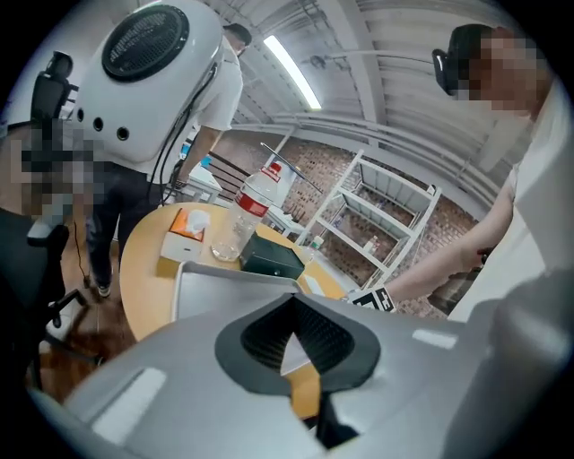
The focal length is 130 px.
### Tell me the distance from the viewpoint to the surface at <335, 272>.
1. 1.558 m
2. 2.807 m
1

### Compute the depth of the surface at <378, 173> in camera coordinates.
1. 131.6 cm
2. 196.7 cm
1

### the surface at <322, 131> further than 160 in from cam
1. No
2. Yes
1

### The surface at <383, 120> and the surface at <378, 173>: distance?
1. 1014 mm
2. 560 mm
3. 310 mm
1

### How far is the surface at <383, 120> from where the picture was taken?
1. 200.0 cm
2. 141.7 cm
2

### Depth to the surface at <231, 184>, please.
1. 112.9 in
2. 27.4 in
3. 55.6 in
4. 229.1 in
1

